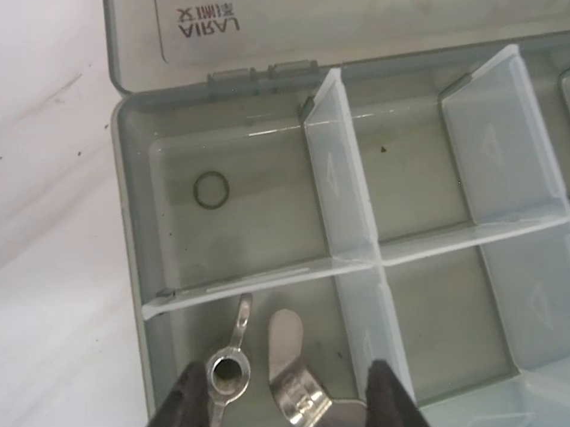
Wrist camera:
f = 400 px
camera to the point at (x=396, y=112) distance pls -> 19.4 centimetres.
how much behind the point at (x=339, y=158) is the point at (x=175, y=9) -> 2.3 centimetres.
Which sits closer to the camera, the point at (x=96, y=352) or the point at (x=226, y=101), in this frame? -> The point at (x=226, y=101).
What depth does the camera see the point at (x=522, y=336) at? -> 18.0 centimetres.
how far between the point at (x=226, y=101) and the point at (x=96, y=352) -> 10.7 centimetres.
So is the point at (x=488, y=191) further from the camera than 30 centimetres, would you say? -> No.
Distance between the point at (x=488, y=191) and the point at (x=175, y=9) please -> 15.8 centimetres.
